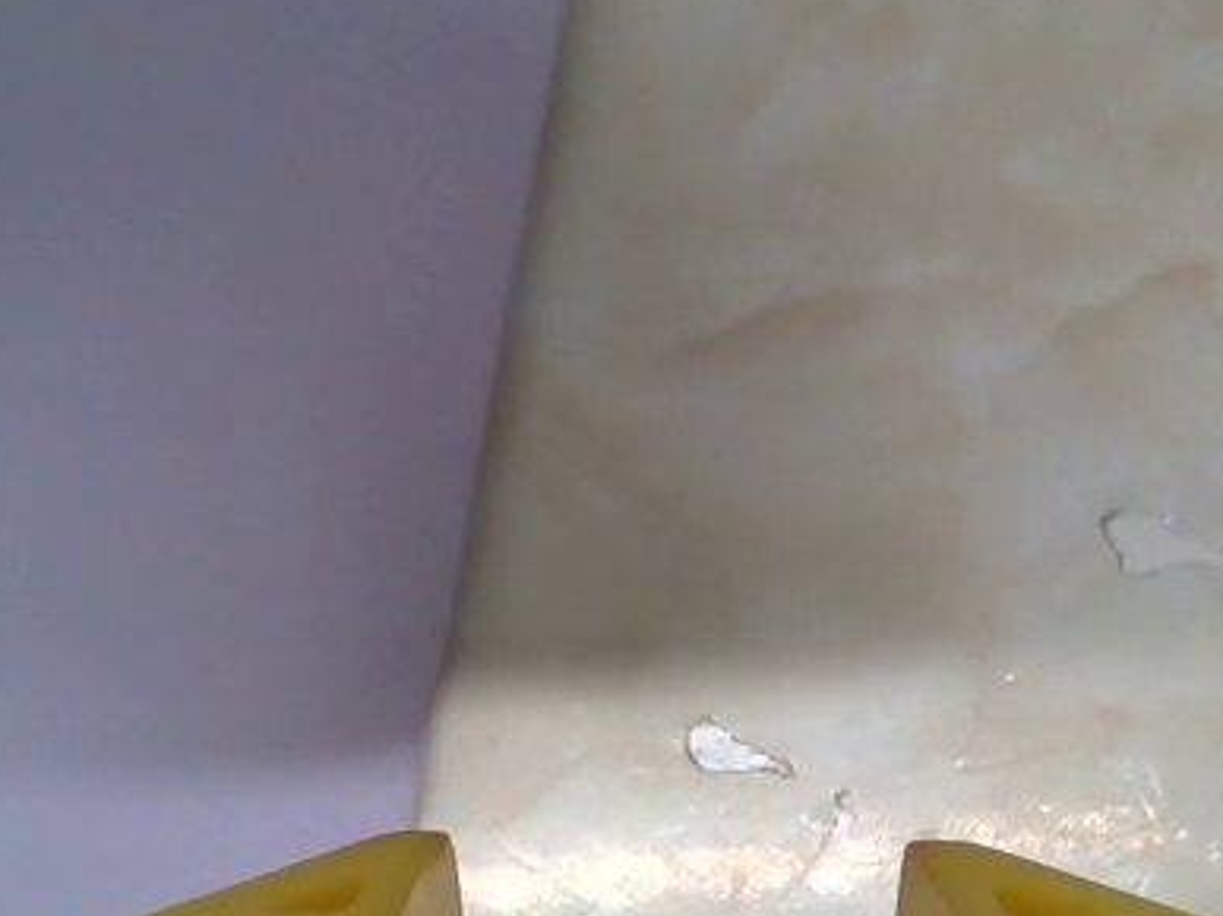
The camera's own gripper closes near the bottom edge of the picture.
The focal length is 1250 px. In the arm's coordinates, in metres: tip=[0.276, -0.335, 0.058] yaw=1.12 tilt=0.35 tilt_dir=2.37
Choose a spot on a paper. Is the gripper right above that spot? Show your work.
Paper: pixel (93, 311)
Going straight down, the gripper lands at: (634, 714)
Offset right in the picture ≈ -0.056 m
Offset up in the picture ≈ 0.044 m
Picture right, in the arm's axes = (cos(yaw), sin(yaw)) = (cos(1.12), sin(1.12)) = (0.436, 0.900)
Picture up, in the arm's axes = (-sin(yaw), cos(yaw)) = (-0.900, 0.436)
Move = offset right × picture right + offset up × picture up = -0.056 × (0.436, 0.900) + 0.044 × (-0.900, 0.436) = (-0.064, -0.031) m
New position = tip + move = (0.276, -0.335) + (-0.064, -0.031) = (0.212, -0.366) m
Distance to move = √((-0.064)² + (-0.031)²) = 0.071 m
Lined up (within 0.02 m)? 0.071 ≥ 0.02, so no
